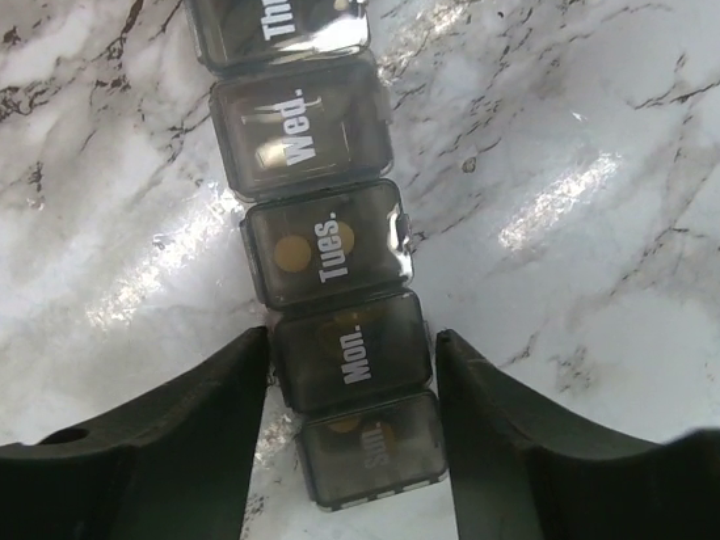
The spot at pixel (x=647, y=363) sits 16.0 cm from the camera.
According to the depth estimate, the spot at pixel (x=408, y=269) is 13.2 cm from the camera.
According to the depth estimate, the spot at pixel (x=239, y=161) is 12.0 cm from the camera.
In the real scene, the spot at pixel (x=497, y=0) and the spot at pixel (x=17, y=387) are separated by 17.8 cm, point to point.
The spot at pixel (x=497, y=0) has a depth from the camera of 13.8 cm.
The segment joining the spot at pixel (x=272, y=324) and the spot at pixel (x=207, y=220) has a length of 3.5 cm.
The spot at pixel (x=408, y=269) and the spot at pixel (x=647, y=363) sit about 8.9 cm from each other.
